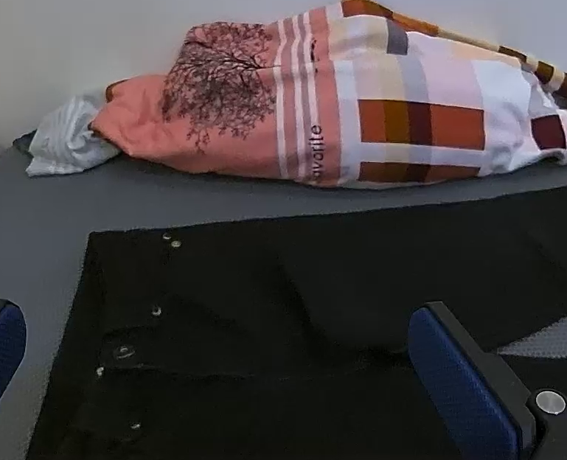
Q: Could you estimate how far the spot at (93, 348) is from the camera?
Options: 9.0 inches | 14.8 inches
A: 14.8 inches
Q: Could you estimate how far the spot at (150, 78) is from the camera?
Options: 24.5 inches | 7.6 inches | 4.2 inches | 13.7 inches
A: 24.5 inches
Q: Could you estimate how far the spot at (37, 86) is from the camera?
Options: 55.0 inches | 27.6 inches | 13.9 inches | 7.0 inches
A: 27.6 inches
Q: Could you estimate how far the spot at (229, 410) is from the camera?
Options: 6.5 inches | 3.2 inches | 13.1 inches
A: 13.1 inches
